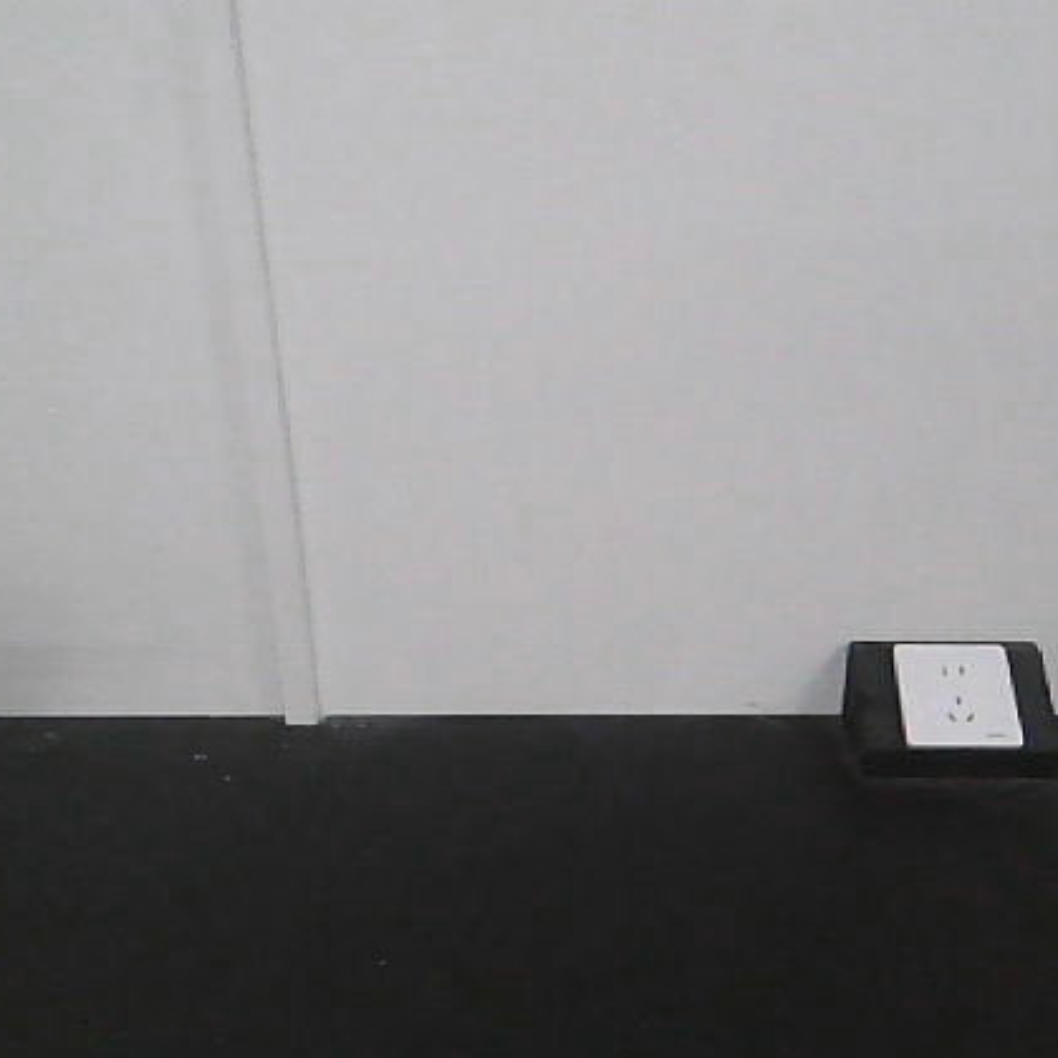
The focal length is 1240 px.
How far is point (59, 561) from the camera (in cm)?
96.3
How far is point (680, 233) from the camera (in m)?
0.848
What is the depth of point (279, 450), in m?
0.900
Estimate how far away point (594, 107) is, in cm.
81.5
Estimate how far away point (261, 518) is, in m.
0.928
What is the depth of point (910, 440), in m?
0.908
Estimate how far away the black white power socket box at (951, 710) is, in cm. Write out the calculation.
Opposite edges: (951, 642), (951, 778)
Real size ≈ 10.6 cm
Size in the image = 778 - 642 = 136 px
Depth = focal length × real size / size in the image = 1240 × 10.6 / 136 = 96.6 cm
